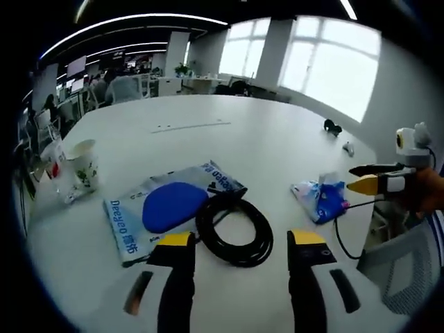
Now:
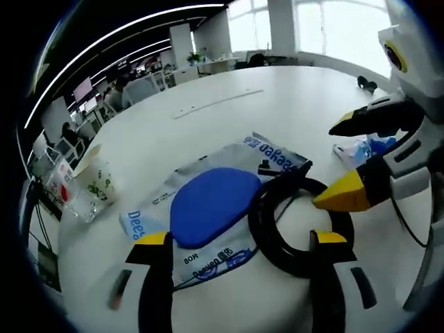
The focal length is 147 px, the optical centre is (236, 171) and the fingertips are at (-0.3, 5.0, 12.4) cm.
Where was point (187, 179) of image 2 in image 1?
[158, 185]
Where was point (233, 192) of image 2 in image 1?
[188, 200]
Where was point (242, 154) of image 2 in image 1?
[198, 175]
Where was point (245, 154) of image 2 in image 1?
[201, 176]
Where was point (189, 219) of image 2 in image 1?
[156, 213]
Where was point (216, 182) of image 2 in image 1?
[177, 191]
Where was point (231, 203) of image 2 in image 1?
[185, 207]
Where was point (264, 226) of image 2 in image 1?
[205, 224]
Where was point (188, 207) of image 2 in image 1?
[156, 205]
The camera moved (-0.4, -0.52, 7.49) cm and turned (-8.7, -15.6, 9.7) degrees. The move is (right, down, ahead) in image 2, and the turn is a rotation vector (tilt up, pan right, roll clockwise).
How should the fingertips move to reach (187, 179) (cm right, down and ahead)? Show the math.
Match in image 1: (158, 185)
Lens distortion: too large to triangulate
Depth ≈ 17.6 cm
Right of the camera ≈ -6.1 cm
Down from the camera ≈ 1.0 cm
Offset = (right, down, depth) − fingertips = (-6.1, 1.0, 17.6) − (-0.3, 5.0, 12.4) = (-5.8, -4.0, 5.2) cm
Would closing now pinch that exact spot? no
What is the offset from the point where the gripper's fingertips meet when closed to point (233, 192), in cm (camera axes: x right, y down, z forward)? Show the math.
Match in image 1: (188, 200)
Lens distortion: too large to triangulate
Depth ≈ 15.4 cm
Right of the camera = (x − centre x) × depth ÷ focal length = (233 − 236) × 15.4 ÷ 147 = -0.3 cm
Down from the camera = (y − centre y) × depth ÷ focal length = (192 − 171) × 15.4 ÷ 147 = 2.2 cm
Offset = (right, down, depth) − fingertips = (-0.3, 2.2, 15.4) − (-0.3, 5.0, 12.4) = (0.0, -2.8, 3.0) cm
Would closing now pinch that exact spot? no
